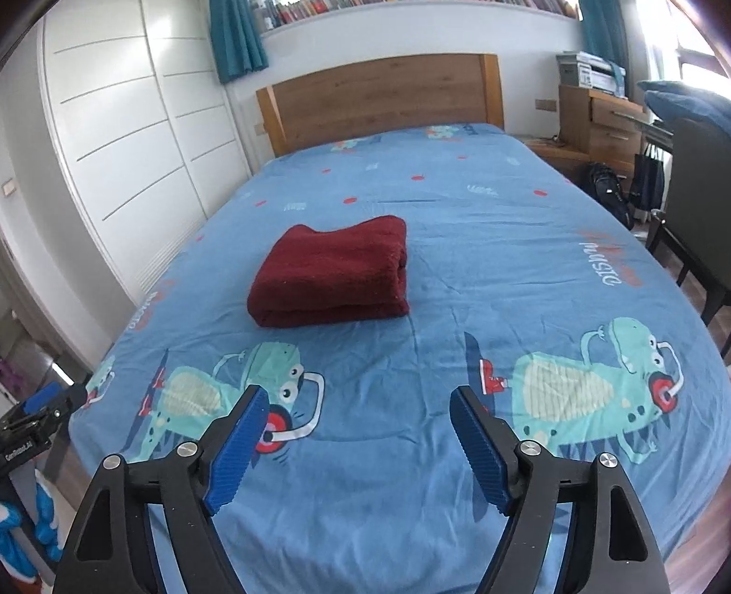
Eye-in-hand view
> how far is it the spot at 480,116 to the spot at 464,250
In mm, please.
1478 mm
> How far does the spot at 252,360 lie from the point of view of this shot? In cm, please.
41.4 cm.
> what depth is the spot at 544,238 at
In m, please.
The depth is 0.517 m.
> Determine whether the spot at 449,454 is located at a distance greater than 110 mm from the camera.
Yes.
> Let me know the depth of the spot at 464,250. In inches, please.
The depth is 20.6 in.
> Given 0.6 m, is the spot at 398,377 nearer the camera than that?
Yes.
